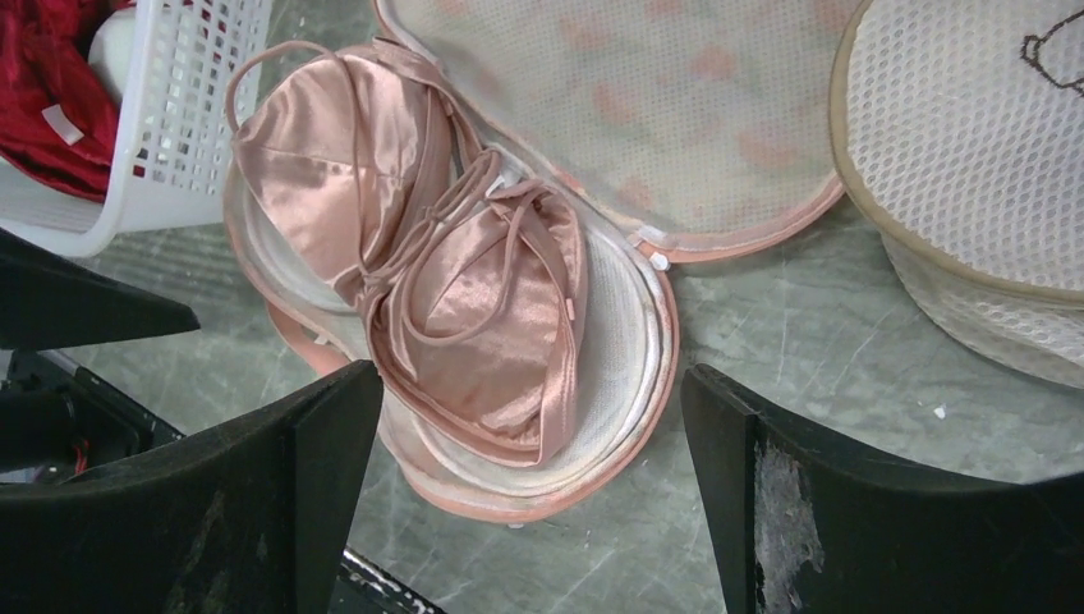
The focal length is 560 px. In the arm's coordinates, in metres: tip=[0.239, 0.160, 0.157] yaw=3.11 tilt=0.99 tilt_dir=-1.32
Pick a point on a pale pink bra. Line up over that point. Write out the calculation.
Pale pink bra: pixel (453, 262)
Where the gripper would land: (641, 359)
Gap right in the picture ≈ -0.091 m
Gap up in the picture ≈ 0.047 m
Picture right, in the arm's axes = (cos(yaw), sin(yaw)) = (cos(3.11), sin(3.11)) = (-1.000, 0.032)
Picture up, in the arm's axes = (-sin(yaw), cos(yaw)) = (-0.032, -1.000)
Move = gap right × picture right + gap up × picture up = -0.091 × (-1.000, 0.032) + 0.047 × (-0.032, -1.000) = (0.089, -0.050) m
Goal = tip + move = (0.239, 0.160) + (0.089, -0.050) = (0.328, 0.110) m
Distance to move = √(0.089² + (-0.050)²) = 0.102 m
Lined up before moving (within 0.02 m)? 0.102 ≥ 0.02, so no
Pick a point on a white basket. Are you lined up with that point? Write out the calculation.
White basket: pixel (197, 37)
Where the gripper would land: (641, 359)
Gap right in the picture ≈ -0.259 m
Gap up in the picture ≈ 0.191 m
Picture right, in the arm's axes = (cos(yaw), sin(yaw)) = (cos(3.11), sin(3.11)) = (-1.000, 0.032)
Picture up, in the arm's axes = (-sin(yaw), cos(yaw)) = (-0.032, -1.000)
Move = gap right × picture right + gap up × picture up = -0.259 × (-1.000, 0.032) + 0.191 × (-0.032, -1.000) = (0.253, -0.199) m
Goal = tip + move = (0.239, 0.160) + (0.253, -0.199) = (0.492, -0.039) m
Distance to move = √(0.253² + (-0.199)²) = 0.322 m
Lined up (within 0.02 m)? 0.322 ≥ 0.02, so no
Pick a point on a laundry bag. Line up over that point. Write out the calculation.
Laundry bag: pixel (958, 77)
Where the gripper would land: (641, 359)
Gap right in the picture ≈ 0.126 m
Gap up in the picture ≈ 0.107 m
Picture right, in the arm's axes = (cos(yaw), sin(yaw)) = (cos(3.11), sin(3.11)) = (-1.000, 0.032)
Picture up, in the arm's axes = (-sin(yaw), cos(yaw)) = (-0.032, -1.000)
Move = gap right × picture right + gap up × picture up = 0.126 × (-1.000, 0.032) + 0.107 × (-0.032, -1.000) = (-0.129, -0.103) m
Goal = tip + move = (0.239, 0.160) + (-0.129, -0.103) = (0.110, 0.057) m
Distance to move = √((-0.129)² + (-0.103)²) = 0.165 m
Lined up before moving (within 0.02 m)? 0.165 ≥ 0.02, so no
